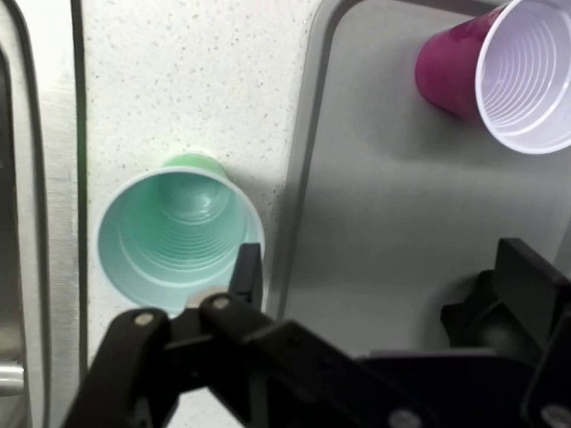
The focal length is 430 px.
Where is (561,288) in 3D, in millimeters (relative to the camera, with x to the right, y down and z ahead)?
(78, 21, 121)

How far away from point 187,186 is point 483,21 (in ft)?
0.775

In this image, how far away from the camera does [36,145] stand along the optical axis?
1.064 ft

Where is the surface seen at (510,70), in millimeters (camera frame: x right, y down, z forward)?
(168, -107, 318)

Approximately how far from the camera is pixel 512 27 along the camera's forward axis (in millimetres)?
297

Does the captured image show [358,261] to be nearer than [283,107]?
No

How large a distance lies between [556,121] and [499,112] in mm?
46

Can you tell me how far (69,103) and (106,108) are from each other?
24 mm

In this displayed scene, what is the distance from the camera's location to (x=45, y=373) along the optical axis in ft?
1.274

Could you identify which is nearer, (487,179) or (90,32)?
(90,32)

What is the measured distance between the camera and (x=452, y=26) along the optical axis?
1.102 feet

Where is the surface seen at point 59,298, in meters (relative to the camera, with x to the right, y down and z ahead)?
(-0.186, 0.070, 0.364)

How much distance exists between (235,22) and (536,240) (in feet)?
1.117

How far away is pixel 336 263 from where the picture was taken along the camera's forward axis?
393 mm

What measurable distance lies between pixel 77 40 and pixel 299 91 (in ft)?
0.528

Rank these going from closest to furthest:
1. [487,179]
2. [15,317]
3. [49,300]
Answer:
[49,300]
[487,179]
[15,317]

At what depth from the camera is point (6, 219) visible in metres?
0.464

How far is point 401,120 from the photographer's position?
0.356 metres

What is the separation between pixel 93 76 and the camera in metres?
0.314

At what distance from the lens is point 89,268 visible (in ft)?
1.189

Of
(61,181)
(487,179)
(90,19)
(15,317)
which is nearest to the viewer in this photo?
(90,19)

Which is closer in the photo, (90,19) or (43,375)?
(90,19)

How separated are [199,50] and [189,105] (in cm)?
4.0
